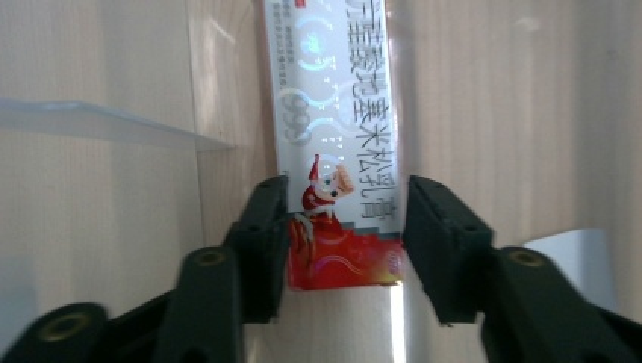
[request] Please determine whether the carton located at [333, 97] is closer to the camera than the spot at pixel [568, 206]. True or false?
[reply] true
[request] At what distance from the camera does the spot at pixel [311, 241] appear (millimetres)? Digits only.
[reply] 105
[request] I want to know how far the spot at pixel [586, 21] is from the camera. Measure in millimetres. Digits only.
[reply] 134
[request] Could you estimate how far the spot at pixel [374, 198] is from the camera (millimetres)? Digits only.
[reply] 108
